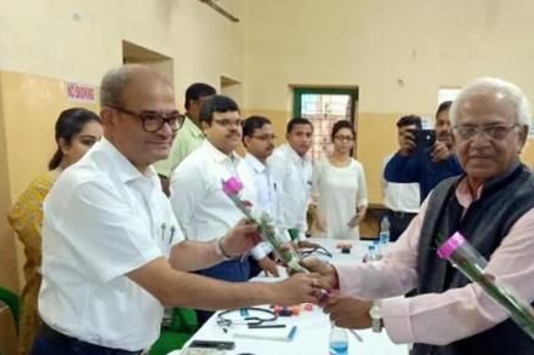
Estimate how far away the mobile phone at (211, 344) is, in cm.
197.9
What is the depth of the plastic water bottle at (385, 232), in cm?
448.0
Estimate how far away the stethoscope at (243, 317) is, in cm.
228.1
